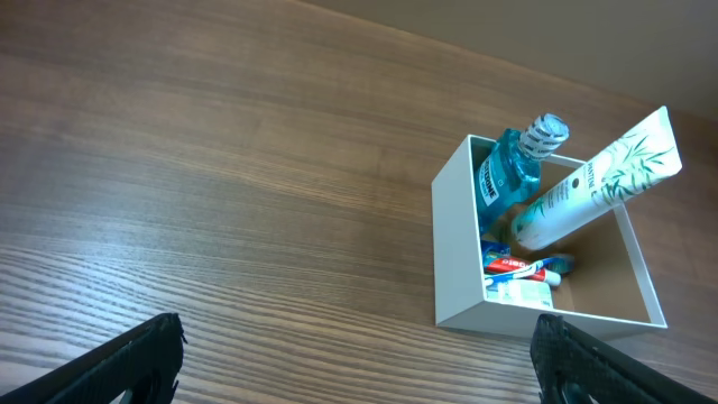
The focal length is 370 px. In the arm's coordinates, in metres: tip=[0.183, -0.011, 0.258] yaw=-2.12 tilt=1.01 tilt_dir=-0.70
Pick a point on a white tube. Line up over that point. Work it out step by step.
White tube: pixel (640, 161)
Going straight down, the gripper lands at: (288, 392)
Gap right in the picture ≈ 0.253 m
Gap up in the picture ≈ 0.161 m
Picture right, in the arm's axes = (cos(yaw), sin(yaw)) = (cos(-2.12), sin(-2.12)) = (-0.522, -0.853)
Picture up, in the arm's axes = (-sin(yaw), cos(yaw)) = (0.853, -0.522)
Move = gap right × picture right + gap up × picture up = 0.253 × (-0.522, -0.853) + 0.161 × (0.853, -0.522) = (0.005, -0.300) m
New position = tip + move = (0.183, -0.011) + (0.005, -0.300) = (0.188, -0.311) m
Distance to move = √(0.005² + (-0.300)²) = 0.300 m
Already lined up (within 0.02 m)? 0.300 ≥ 0.02, so no
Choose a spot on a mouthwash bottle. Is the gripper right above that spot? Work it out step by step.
Mouthwash bottle: pixel (507, 175)
Going straight down, the gripper lands at: (288, 392)
Gap right in the picture ≈ 0.185 m
Gap up in the picture ≈ 0.186 m
Picture right, in the arm's axes = (cos(yaw), sin(yaw)) = (cos(-2.12), sin(-2.12)) = (-0.522, -0.853)
Picture up, in the arm's axes = (-sin(yaw), cos(yaw)) = (0.853, -0.522)
Move = gap right × picture right + gap up × picture up = 0.185 × (-0.522, -0.853) + 0.186 × (0.853, -0.522) = (0.062, -0.255) m
New position = tip + move = (0.183, -0.011) + (0.062, -0.255) = (0.245, -0.266) m
Distance to move = √(0.062² + (-0.255)²) = 0.262 m
Lined up (within 0.02 m)? 0.262 ≥ 0.02, so no
